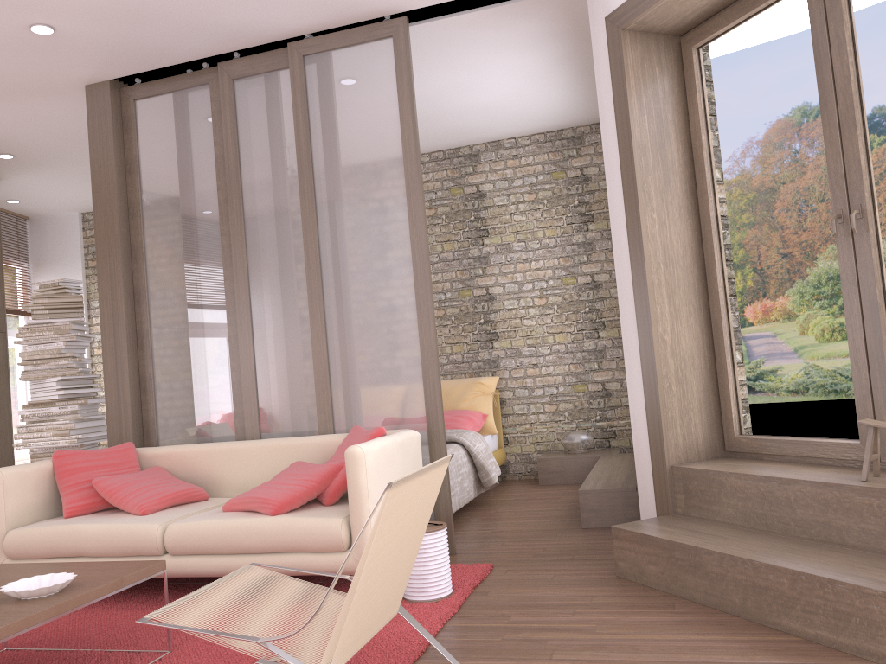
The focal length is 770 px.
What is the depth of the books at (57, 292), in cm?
615.7
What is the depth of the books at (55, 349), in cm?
612.7
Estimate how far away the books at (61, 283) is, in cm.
614.6
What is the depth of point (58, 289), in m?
6.151
